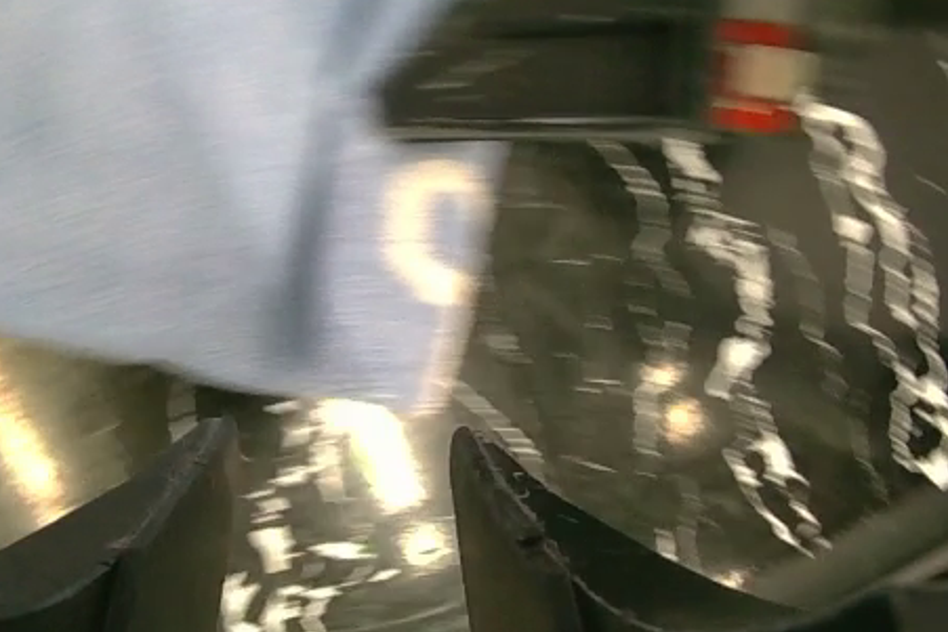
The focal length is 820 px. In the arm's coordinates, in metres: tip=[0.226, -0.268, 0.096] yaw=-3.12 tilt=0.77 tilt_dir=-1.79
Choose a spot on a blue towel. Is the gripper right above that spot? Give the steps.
Blue towel: at (26, 85)
Going straight down, the gripper lands at: (288, 387)
Gap right in the picture ≈ -0.063 m
Gap up in the picture ≈ 0.074 m
Picture right, in the arm's axes = (cos(yaw), sin(yaw)) = (cos(-3.12), sin(-3.12)) = (-1.000, -0.022)
Picture up, in the arm's axes = (-sin(yaw), cos(yaw)) = (0.022, -1.000)
Move = gap right * picture right + gap up * picture up = -0.063 * (-1.000, -0.022) + 0.074 * (0.022, -1.000) = (0.065, -0.073) m
Target = tip + move = (0.226, -0.268) + (0.065, -0.073) = (0.291, -0.341) m
Length of the move = sqrt(0.065^2 + (-0.073)^2) = 0.098 m
Lined up (within 0.02 m)? 0.098 >= 0.02, so no
